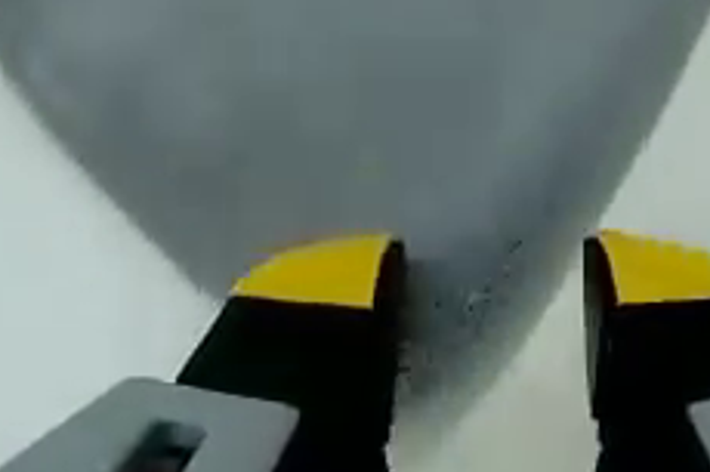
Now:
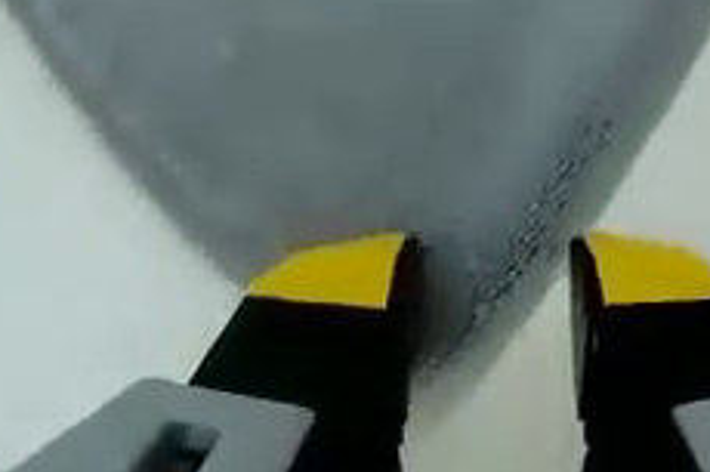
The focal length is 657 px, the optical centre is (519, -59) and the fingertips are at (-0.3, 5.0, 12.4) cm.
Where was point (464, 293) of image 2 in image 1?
[454, 314]
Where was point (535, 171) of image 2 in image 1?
[523, 196]
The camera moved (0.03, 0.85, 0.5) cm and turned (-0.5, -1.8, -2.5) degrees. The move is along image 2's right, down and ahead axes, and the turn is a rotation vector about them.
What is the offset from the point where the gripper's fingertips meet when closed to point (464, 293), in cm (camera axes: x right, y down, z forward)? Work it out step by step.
In image 1: (454, 314)
Lens distortion: too large to triangulate
Depth by eye ≈ 11.7 cm
Right of the camera ≈ -1.1 cm
Down from the camera ≈ 7.0 cm
From the fingertips = (right, down, depth) - fingertips = (-1.1, 7.0, 11.7) - (-0.3, 5.0, 12.4) = (-0.8, 2.0, -0.7) cm
Would the fingertips close on that exact spot? no
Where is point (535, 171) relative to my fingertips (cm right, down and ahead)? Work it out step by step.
In image 1: (523, 196)
Lens distortion: too large to triangulate
Depth by eye ≈ 13.8 cm
Right of the camera ≈ 0.3 cm
Down from the camera ≈ 5.0 cm
From the fingertips = (right, down, depth) - fingertips = (0.3, 5.0, 13.8) - (-0.3, 5.0, 12.4) = (0.6, 0.0, 1.4) cm
Would the fingertips close on that exact spot? maybe
